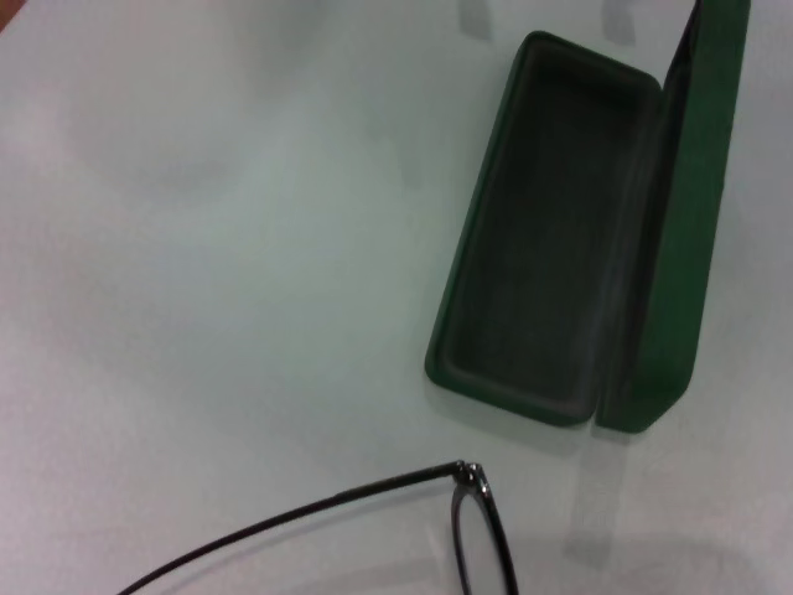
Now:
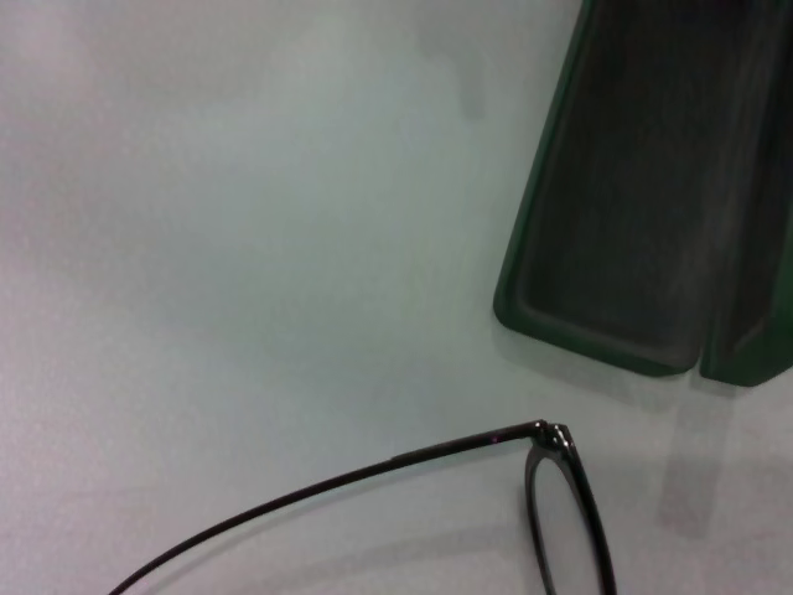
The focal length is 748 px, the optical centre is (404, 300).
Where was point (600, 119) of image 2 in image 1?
[512, 211]
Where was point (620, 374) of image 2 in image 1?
[532, 425]
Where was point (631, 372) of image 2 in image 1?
[541, 423]
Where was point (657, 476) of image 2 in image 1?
[564, 513]
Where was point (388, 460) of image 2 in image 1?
[334, 501]
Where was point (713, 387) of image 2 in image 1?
[608, 435]
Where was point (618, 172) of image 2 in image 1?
[528, 255]
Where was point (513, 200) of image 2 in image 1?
[442, 277]
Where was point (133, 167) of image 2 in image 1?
[115, 248]
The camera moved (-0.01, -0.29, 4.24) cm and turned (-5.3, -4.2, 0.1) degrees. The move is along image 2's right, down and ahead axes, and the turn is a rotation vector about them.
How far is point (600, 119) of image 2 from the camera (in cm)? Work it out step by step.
In image 1: (512, 211)
Lens distortion: small
Corrected for the turn = (512, 211) rotated by (5.3, 4.2, -0.1) degrees = (571, 138)
Shift in x = 571 − 600 = -29 px
Pixels from centre = 571 − 404 = 167 px
Depth = (focal length × move right − pixels from centre × move ahead) / shift = (748 × (-0.01) − 167 × 4.24) / (-29) = (-7.48 − 708.08) / (-29) = -715.56 / (-29) = 24.7 cm
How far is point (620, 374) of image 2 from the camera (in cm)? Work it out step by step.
In image 1: (532, 425)
Lens distortion: small
Corrected for the turn = (532, 425) rotated by (5.3, 4.2, -0.1) degrees = (588, 356)
Shift in x = 588 − 620 = -32 px
Pixels from centre = 588 − 404 = 184 px
Depth = (focal length × move right − pixels from centre × move ahead) / shift = (748 × (-0.01) − 184 × 4.24) / (-32) = (-7.48 − 780.16) / (-32) = -787.64 / (-32) = 24.6 cm
